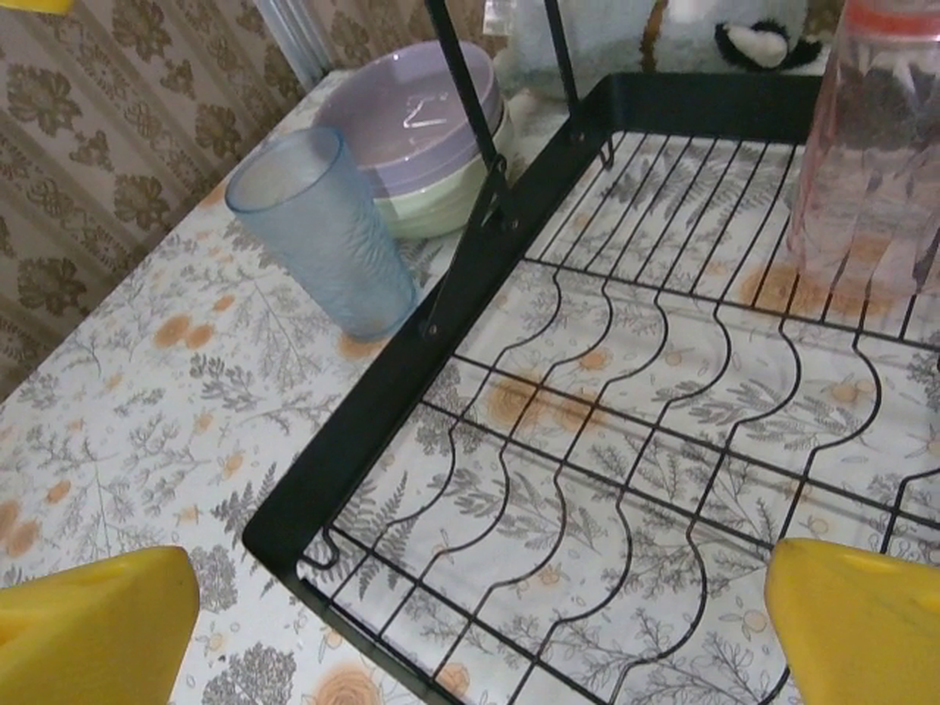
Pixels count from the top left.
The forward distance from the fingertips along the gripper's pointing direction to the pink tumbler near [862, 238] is 219 mm.
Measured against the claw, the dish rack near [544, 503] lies right.
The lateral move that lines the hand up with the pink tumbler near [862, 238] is 201 mm to the right.
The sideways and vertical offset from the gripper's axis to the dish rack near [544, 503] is 39 mm to the right and 139 mm down.
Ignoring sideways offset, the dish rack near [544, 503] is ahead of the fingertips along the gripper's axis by 183 mm.
